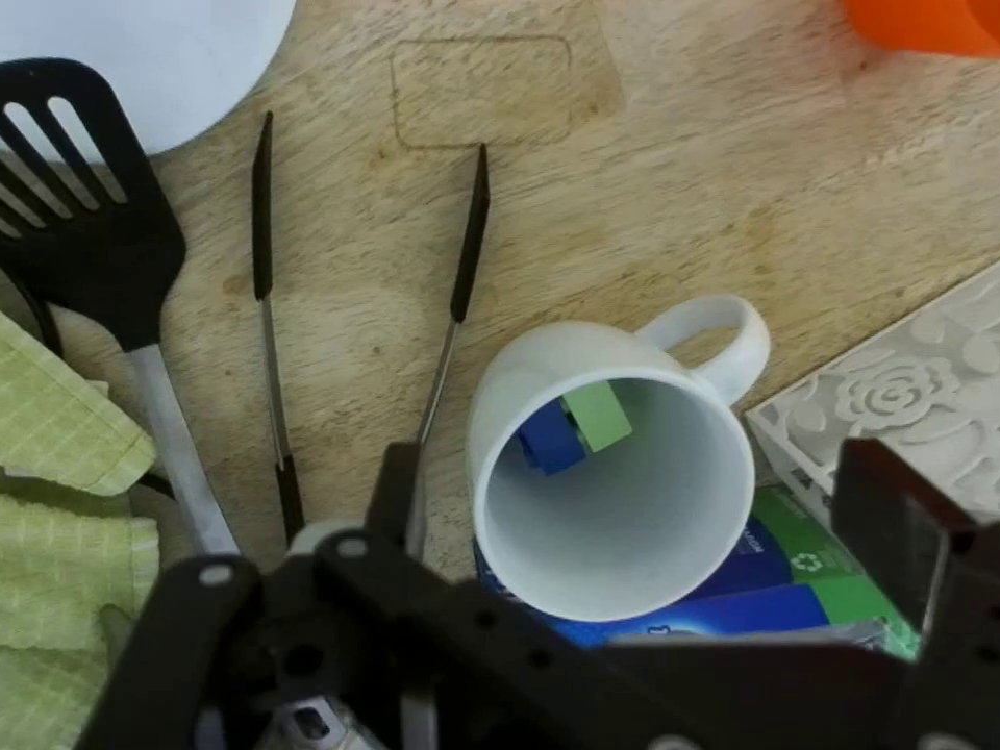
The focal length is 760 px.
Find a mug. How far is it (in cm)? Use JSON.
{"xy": [608, 534], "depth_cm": 30.1}
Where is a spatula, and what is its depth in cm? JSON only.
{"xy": [76, 227], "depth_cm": 29.2}
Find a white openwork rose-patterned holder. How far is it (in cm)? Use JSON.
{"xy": [997, 383], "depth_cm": 29.6}
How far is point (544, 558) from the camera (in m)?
0.28
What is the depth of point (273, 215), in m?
0.31
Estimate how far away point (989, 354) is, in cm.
30.9
